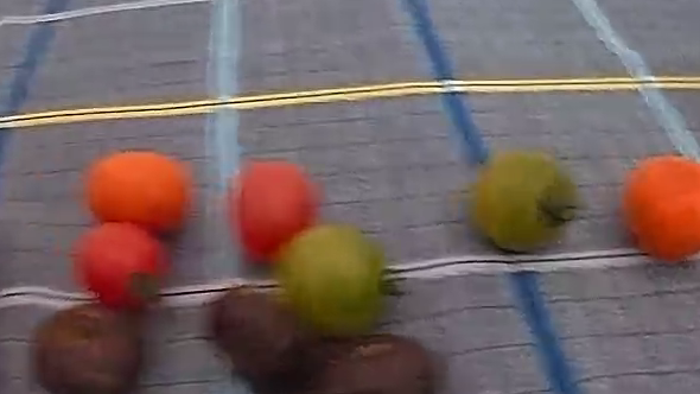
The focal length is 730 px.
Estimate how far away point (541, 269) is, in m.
0.249
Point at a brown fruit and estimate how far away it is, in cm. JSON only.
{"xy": [86, 353], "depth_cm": 21.2}
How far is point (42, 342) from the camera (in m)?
0.216
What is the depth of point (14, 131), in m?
0.320
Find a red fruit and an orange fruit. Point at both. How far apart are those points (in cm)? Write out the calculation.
Red fruit: at (119, 256), depth ≈ 23.0 cm
Orange fruit: at (673, 197), depth ≈ 22.8 cm
Gap in the image plane ≈ 18.9 cm
Depth gap = 23.0 - 22.8 = 0.2 cm
Straight-line distance = √(gap in the image plane² + depth gap²) = √(18.9² + 0.2²) = 18.9 cm
